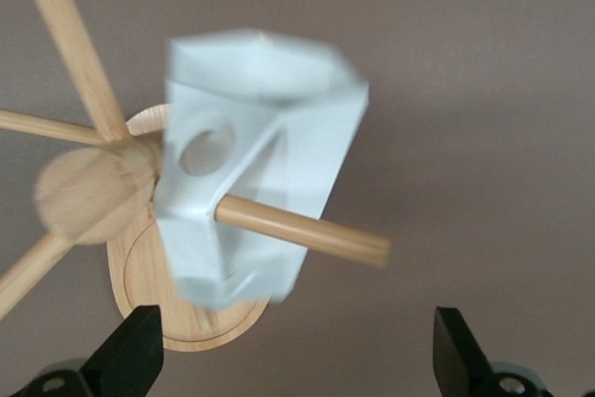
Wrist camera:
For the fingers to point straight at the cup located at (258, 155), how much horizontal and vertical travel is needed? (in cm)

left by 1.2cm, up by 6.5cm

To aim at the peg located at (311, 236), where should the TCP go, across and up or down? (in cm)

right by 0.6cm, up by 4.1cm

